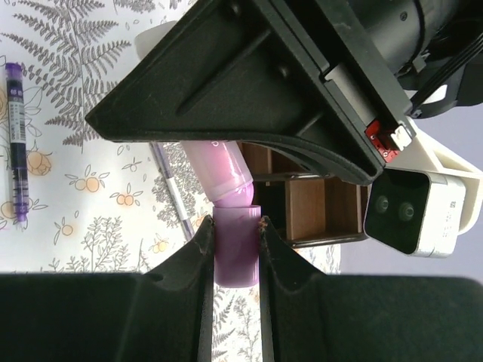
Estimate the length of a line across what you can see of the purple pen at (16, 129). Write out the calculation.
True size ≈ 11.6 cm
Edges: (13, 63), (22, 222)
Apparent size = √((22 − 13)² + (222 − 63)²) = 159 px
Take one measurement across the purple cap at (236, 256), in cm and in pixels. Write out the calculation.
True size ≈ 3.6 cm
Edges: (236, 207), (236, 287)
Apparent size = 287 − 207 = 80 px
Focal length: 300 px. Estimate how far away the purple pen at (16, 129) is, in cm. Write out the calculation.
Distance from the camera = focal length × true size / apparent size = 300 × 11.6 / 159 = 21.9 cm
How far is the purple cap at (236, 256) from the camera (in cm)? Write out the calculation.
Distance from the camera = focal length × true size / apparent size = 300 × 3.6 / 80 = 13.5 cm
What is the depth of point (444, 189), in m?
0.133
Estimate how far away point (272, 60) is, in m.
0.118
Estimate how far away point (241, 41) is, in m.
0.117
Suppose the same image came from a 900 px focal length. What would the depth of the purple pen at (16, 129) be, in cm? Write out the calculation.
Distance from the camera = focal length × true size / apparent size = 900 × 11.6 / 159 = 65.7 cm
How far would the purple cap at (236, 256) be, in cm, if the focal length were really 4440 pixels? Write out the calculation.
Distance from the camera = focal length × true size / apparent size = 4440 × 3.6 / 80 = 199.8 cm
